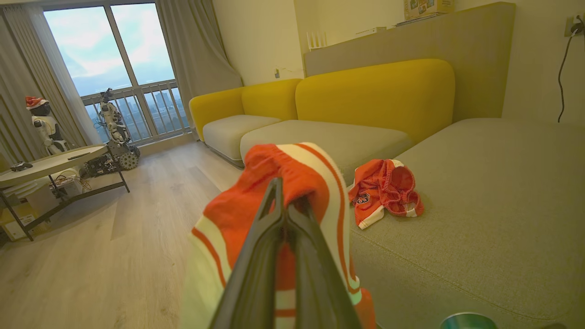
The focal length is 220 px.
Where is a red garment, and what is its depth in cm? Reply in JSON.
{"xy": [382, 190], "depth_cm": 56.2}
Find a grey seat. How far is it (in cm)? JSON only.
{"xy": [354, 144], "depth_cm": 106.8}
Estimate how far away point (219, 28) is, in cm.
347.5
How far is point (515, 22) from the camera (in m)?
0.97
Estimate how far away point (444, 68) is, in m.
1.12
